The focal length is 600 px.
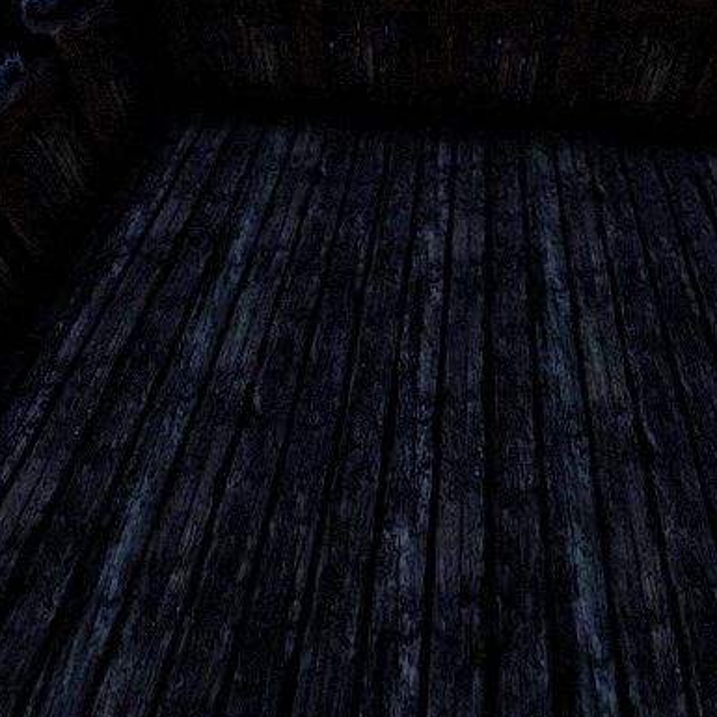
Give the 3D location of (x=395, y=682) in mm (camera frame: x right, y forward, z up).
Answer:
(149, 2370, -1239)

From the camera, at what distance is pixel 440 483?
2843 millimetres

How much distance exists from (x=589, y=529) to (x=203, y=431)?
6.21ft

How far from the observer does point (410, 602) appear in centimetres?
254

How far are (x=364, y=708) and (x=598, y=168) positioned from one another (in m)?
3.75

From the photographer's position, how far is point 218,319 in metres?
3.50

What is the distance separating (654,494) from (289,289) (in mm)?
2252

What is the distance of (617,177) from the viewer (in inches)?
164

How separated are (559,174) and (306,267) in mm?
2017

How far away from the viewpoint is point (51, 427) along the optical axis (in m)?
3.11

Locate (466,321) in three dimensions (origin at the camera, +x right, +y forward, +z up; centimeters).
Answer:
(63, 342, 23)

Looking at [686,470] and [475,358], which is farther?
[475,358]

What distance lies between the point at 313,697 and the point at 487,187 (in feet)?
10.8

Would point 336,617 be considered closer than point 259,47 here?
Yes

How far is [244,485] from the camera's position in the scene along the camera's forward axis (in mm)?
2878

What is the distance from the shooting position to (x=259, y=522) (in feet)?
9.08

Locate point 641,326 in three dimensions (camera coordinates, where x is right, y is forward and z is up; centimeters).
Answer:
(163, 335, 19)

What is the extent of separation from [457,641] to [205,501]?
126cm

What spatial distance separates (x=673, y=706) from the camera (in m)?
2.28

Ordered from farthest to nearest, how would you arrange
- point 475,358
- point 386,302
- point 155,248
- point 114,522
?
point 155,248
point 386,302
point 475,358
point 114,522

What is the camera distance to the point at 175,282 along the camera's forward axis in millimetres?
3688

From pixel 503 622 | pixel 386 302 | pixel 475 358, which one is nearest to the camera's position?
pixel 503 622

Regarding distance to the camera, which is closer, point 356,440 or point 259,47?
point 356,440
